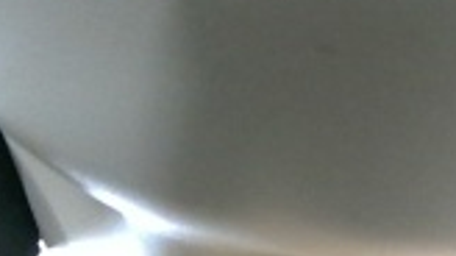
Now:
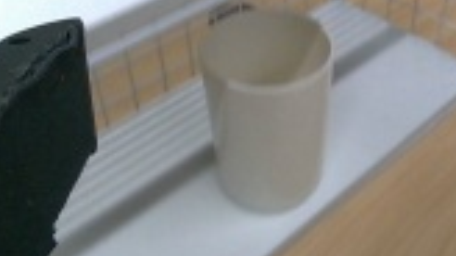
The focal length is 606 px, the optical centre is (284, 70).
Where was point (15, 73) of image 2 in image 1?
on the gripper
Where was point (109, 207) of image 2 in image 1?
out of view
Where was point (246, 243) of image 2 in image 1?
out of view
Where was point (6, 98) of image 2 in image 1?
on the gripper
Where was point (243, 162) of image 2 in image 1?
out of view
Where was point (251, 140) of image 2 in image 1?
out of view
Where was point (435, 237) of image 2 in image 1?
out of view
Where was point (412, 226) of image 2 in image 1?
out of view
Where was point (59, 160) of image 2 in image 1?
on the gripper
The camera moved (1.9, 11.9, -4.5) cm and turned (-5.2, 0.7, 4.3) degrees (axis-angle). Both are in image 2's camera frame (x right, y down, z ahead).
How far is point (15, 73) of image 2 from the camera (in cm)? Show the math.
Match in image 1: it moves with the camera, so can't triangulate
Estimated depth ≈ 8.3 cm
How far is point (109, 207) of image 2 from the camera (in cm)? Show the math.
Match in image 1: out of view, so can't triangulate
Estimated depth ≈ 36.5 cm
